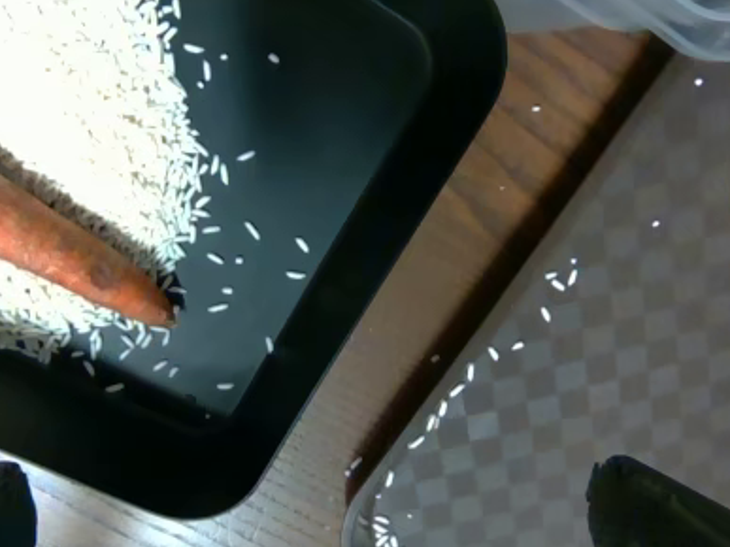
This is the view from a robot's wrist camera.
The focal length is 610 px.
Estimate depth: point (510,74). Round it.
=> ~8 inches
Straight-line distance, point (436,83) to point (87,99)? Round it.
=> ~4 inches
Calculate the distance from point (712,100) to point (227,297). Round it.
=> ~7 inches
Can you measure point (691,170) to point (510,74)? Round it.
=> ~3 inches
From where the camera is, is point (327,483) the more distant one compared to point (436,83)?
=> yes
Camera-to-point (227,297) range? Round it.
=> ~9 inches
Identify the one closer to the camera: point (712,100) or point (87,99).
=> point (87,99)
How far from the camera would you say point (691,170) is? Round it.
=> ~9 inches
